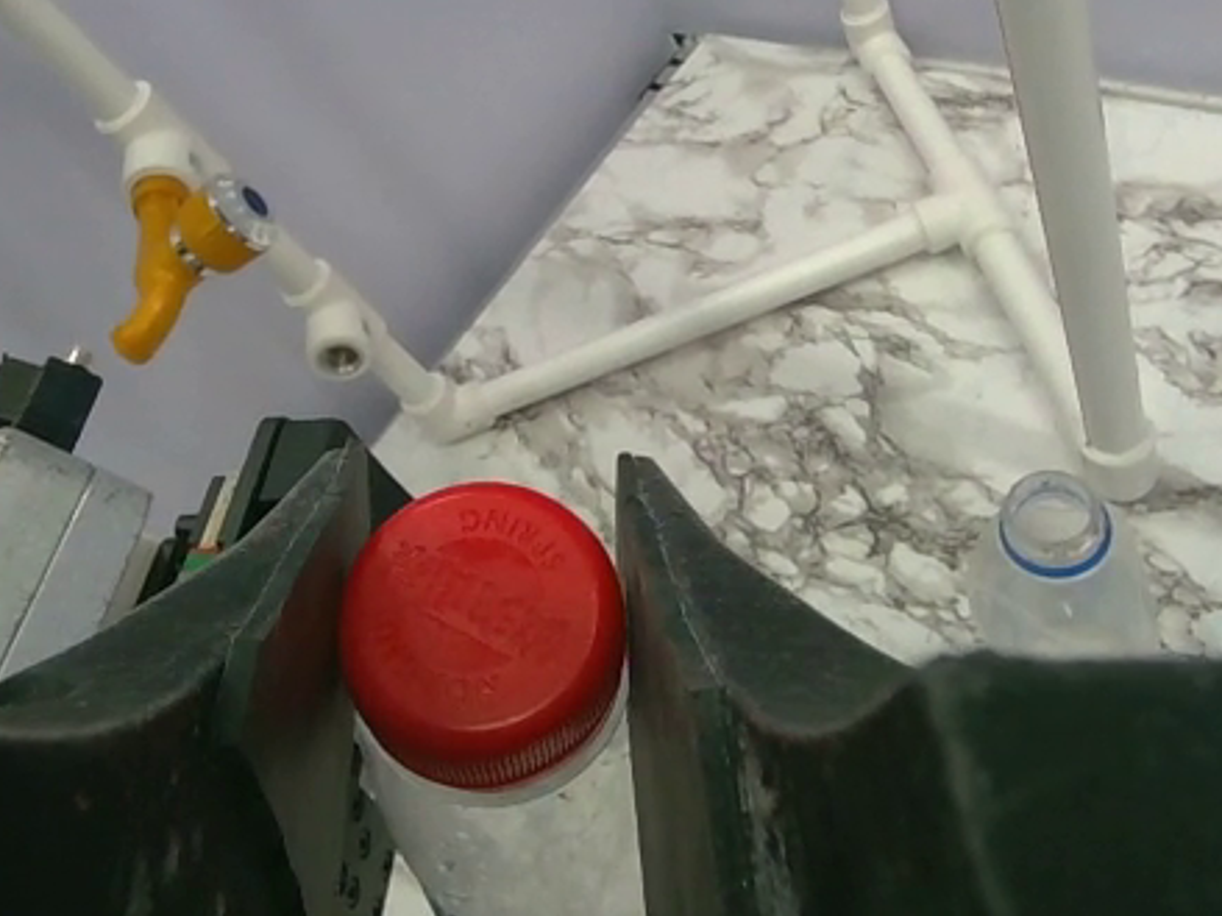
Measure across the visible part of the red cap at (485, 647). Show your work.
True span ~ 3.2 cm
Edge pixels: (458, 485), (508, 785)
Apparent span = sqrt((508 - 458)**2 + (785 - 485)**2) = 304 px
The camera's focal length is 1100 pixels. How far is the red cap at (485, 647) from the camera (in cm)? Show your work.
Depth = focal length * true span / apparent span = 1100 * 3.2 / 304 = 11.6 cm
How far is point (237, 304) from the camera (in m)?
0.727
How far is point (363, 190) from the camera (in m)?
0.770
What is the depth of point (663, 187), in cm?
81.7
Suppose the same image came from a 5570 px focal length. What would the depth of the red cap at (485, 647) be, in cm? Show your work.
Depth = focal length * true span / apparent span = 5570 * 3.2 / 304 = 58.6 cm
